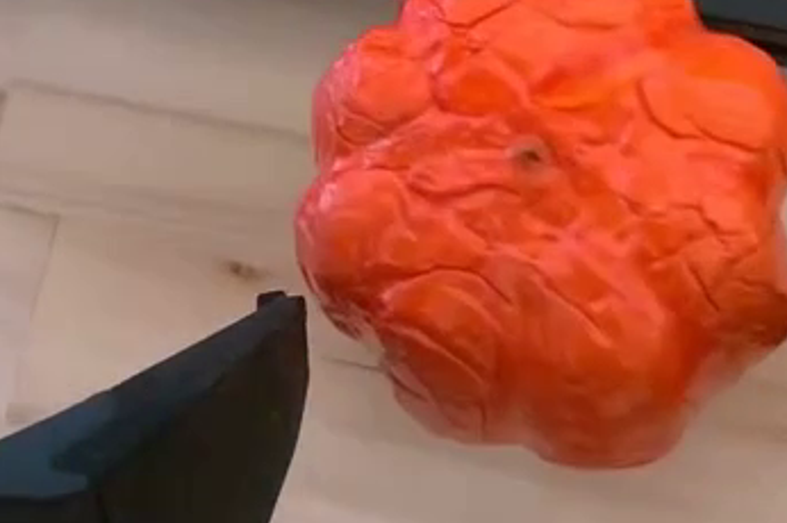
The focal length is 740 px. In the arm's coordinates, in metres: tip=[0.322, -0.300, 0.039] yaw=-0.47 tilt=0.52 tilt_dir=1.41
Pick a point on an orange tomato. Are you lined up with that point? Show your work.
Orange tomato: at (540, 237)
Going straight down, the gripper lands at: (569, 325)
Gap right in the image ≈ -0.001 m
Gap up in the image ≈ 0.012 m
Image right, in the arm's axes = (cos(yaw), sin(yaw)) = (cos(-0.47), sin(-0.47)) = (0.892, -0.453)
Image up, in the arm's axes = (-sin(yaw), cos(yaw)) = (0.453, 0.892)
Move = gap right · image right + gap up · image up = -0.001 · (0.892, -0.453) + 0.012 · (0.453, 0.892) = (0.005, 0.011) m
Goal = tip + move = (0.322, -0.300) + (0.005, 0.011) = (0.327, -0.289) m
Distance to move = √(0.005² + 0.011²) = 0.012 m
Lined up (within 0.02 m)? 0.012 < 0.02, so yes
